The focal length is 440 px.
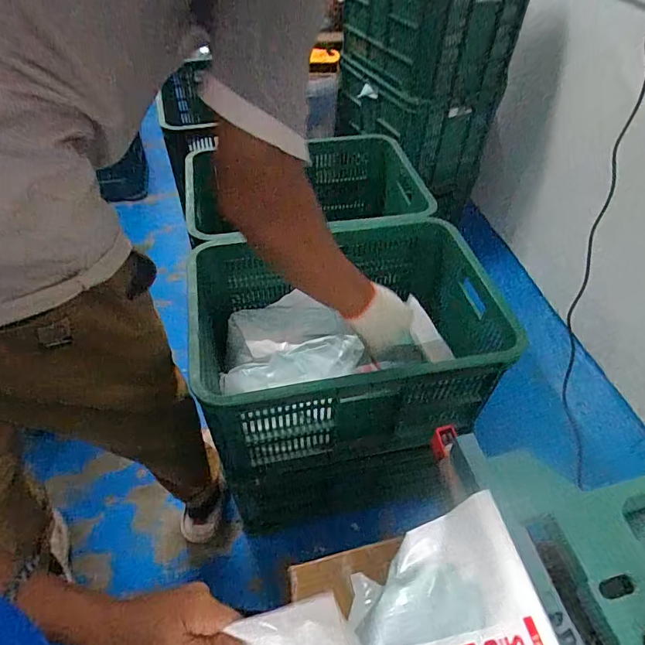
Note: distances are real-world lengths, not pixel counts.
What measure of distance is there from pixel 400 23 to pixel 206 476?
4.839 feet

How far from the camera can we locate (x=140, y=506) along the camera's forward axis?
1080 mm

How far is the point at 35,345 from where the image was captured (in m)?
0.416

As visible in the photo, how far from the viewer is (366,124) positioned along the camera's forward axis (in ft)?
5.309

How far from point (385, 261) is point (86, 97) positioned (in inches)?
28.82

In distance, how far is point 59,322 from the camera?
0.417 metres

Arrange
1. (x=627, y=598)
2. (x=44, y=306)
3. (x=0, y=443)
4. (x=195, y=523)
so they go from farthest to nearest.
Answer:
(x=195, y=523) → (x=0, y=443) → (x=44, y=306) → (x=627, y=598)

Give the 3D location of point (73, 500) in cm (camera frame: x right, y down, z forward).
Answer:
(-60.2, 43.1, 107.0)

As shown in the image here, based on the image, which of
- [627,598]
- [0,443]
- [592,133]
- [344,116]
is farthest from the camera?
[344,116]

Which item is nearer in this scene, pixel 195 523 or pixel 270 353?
pixel 270 353

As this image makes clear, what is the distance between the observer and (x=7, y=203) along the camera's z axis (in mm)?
337

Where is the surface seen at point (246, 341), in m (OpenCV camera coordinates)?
(-0.153, 0.038, 0.890)

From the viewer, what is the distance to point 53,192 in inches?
14.28

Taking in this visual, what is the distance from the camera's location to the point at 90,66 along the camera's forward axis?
0.982 feet

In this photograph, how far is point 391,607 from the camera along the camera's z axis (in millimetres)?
351

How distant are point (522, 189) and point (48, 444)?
5.581 feet

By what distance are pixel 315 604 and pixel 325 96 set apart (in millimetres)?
1658

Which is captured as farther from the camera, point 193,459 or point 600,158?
point 600,158

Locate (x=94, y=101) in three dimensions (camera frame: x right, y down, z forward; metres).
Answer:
(-0.177, -0.172, 0.344)

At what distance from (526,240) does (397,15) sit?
892mm

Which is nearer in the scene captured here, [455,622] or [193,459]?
[455,622]

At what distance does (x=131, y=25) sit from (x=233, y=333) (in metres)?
0.711

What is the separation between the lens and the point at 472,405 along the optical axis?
767mm
